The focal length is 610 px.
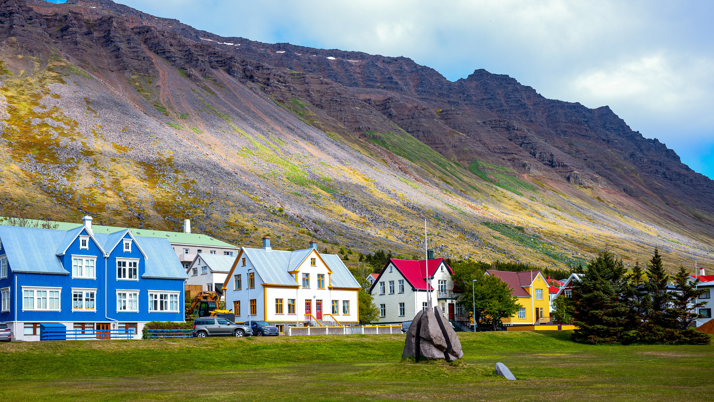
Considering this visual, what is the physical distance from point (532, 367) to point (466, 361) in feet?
16.8

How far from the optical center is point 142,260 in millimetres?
58406

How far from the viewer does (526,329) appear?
70125 millimetres

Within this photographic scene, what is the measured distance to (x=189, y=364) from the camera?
1558 inches

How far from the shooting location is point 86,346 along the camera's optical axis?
134 feet

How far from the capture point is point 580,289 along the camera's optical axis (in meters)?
69.7

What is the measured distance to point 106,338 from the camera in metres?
46.9

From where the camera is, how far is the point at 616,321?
63625mm

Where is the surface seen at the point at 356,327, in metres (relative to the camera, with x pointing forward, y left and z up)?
(59.28, 0.02, -12.27)

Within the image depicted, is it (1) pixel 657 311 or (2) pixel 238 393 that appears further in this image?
(1) pixel 657 311

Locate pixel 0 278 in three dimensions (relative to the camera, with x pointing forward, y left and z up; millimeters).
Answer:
(51781, 30157, -6558)

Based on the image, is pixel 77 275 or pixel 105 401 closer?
pixel 105 401

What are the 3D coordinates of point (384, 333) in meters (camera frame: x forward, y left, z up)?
(61.34, -2.79, -13.28)

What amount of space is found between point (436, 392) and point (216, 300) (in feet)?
144

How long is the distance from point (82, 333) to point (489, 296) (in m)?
47.4

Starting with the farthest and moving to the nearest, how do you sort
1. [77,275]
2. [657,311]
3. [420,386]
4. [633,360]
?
[657,311] → [77,275] → [633,360] → [420,386]

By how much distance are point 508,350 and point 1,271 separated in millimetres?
44846

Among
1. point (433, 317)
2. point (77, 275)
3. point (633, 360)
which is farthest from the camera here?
point (77, 275)

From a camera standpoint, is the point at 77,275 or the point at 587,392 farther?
the point at 77,275

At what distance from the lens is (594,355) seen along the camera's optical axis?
49094mm

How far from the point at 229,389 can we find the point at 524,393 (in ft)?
41.1

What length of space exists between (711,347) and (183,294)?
50599mm

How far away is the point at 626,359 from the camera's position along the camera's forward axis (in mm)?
44125
